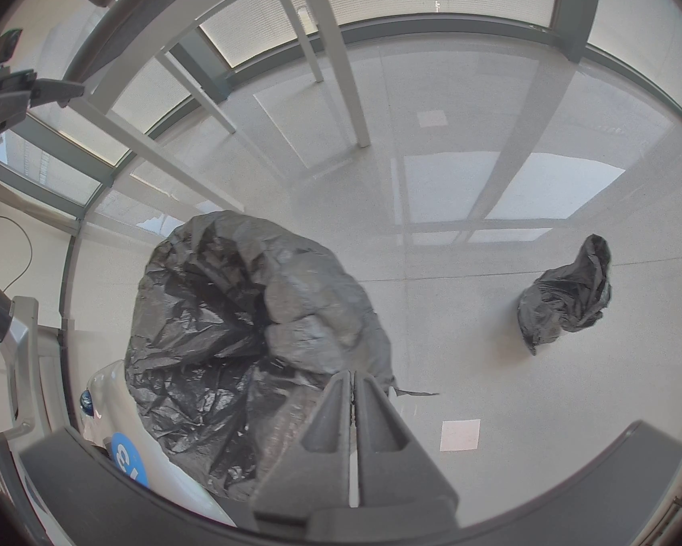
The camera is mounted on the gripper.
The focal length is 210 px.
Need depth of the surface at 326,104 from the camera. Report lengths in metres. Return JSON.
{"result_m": 0.468}
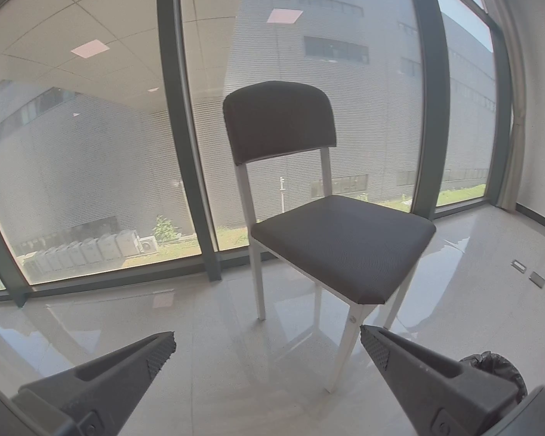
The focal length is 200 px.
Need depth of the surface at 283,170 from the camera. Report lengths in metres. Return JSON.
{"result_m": 0.996}
